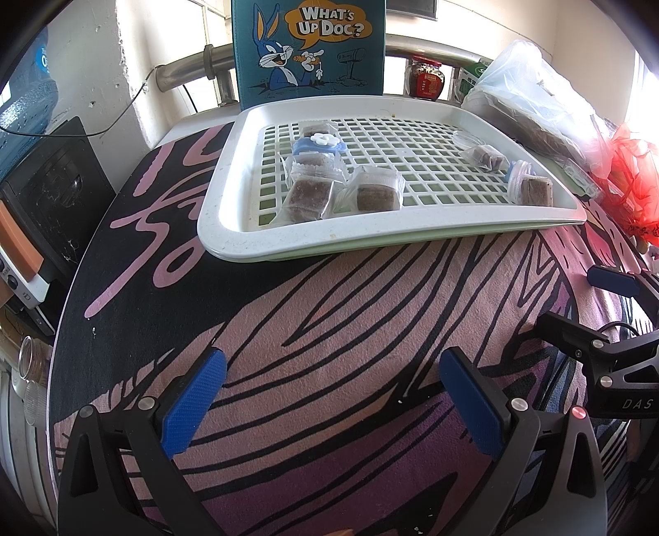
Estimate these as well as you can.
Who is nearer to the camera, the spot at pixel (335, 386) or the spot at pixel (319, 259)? The spot at pixel (335, 386).
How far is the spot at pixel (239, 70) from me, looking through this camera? About 0.286 metres.
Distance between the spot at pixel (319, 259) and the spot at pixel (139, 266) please About 0.133 metres.
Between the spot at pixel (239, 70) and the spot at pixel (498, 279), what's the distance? About 0.445 metres.
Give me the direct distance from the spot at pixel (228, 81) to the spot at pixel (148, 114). About 0.171 metres.
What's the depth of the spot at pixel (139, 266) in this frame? About 0.145 metres.
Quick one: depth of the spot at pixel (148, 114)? About 0.290 metres.
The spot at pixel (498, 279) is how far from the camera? About 0.138 metres.
